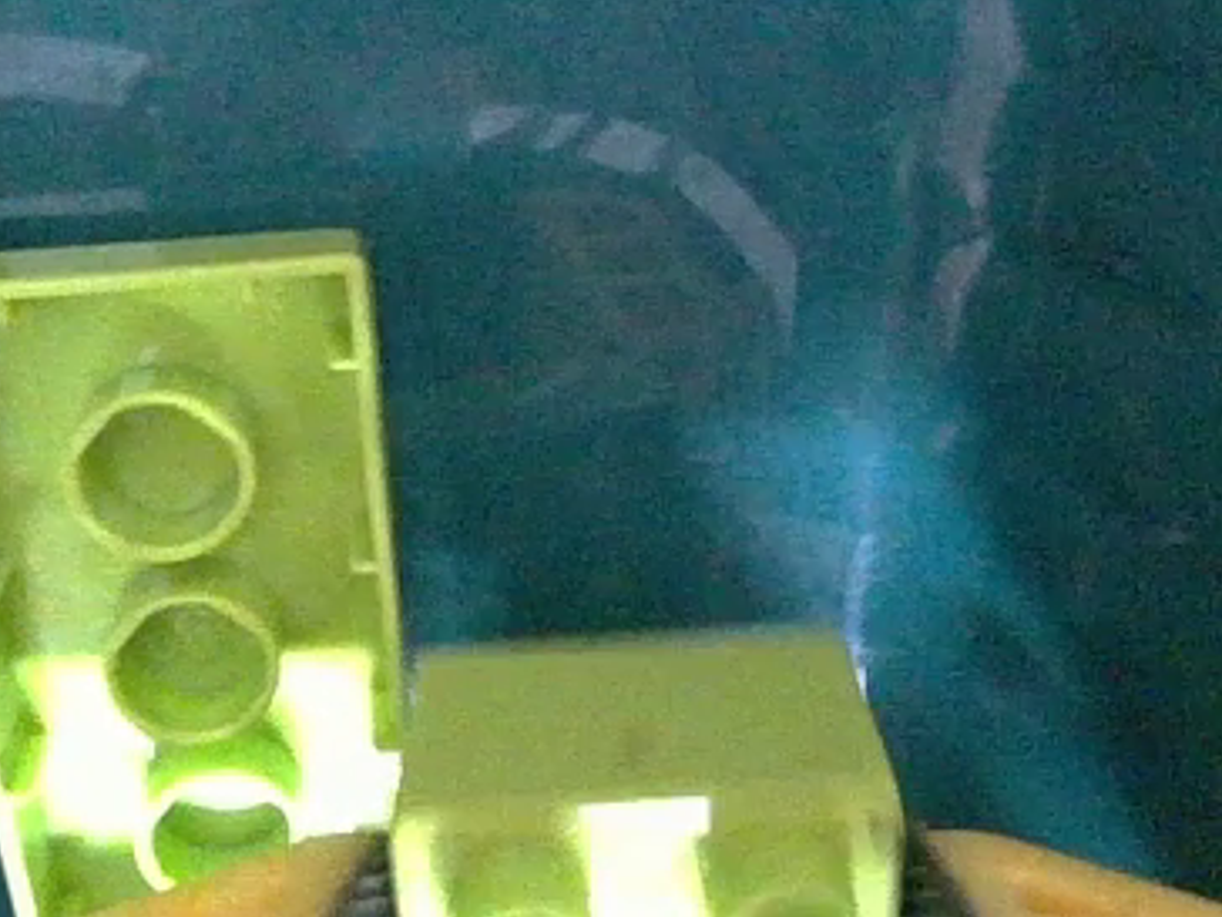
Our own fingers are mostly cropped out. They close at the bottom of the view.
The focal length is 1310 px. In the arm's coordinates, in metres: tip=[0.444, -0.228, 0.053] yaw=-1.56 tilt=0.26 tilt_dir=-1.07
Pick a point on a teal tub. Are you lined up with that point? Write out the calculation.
Teal tub: pixel (1156, 280)
Going straight down, the gripper lands at: (654, 894)
Error right in the picture: about 0.040 m
Error up in the picture: about 0.041 m
Picture right, in the arm's axes = (cos(yaw), sin(yaw)) = (cos(-1.56), sin(-1.56)) = (0.011, -1.000)
Picture up, in the arm's axes = (-sin(yaw), cos(yaw)) = (1.000, 0.011)
Move = error right * picture right + error up * picture up = 0.040 * (0.011, -1.000) + 0.041 * (1.000, 0.011) = (0.041, -0.040) m
New position = tip + move = (0.444, -0.228) + (0.041, -0.040) = (0.485, -0.268) m
Length of the move = sqrt(0.041^2 + (-0.040)^2) = 0.057 m
Lined up (within 0.02 m)? 0.057 >= 0.02, so no
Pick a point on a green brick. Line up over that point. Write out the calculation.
Green brick: pixel (642, 784)
Going straight down, the gripper lands at: (654, 894)
Error right in the picture: about -0.002 m
Error up in the picture: about 0.014 m
Picture right, in the arm's axes = (cos(yaw), sin(yaw)) = (cos(-1.56), sin(-1.56)) = (0.011, -1.000)
Picture up, in the arm's axes = (-sin(yaw), cos(yaw)) = (1.000, 0.011)
Move = error right * picture right + error up * picture up = -0.002 * (0.011, -1.000) + 0.014 * (1.000, 0.011) = (0.014, 0.002) m
New position = tip + move = (0.444, -0.228) + (0.014, 0.002) = (0.458, -0.226) m
Length of the move = sqrt(0.014^2 + 0.002^2) = 0.014 m
Already lined up (within 0.02 m)? 0.014 < 0.02, so yes
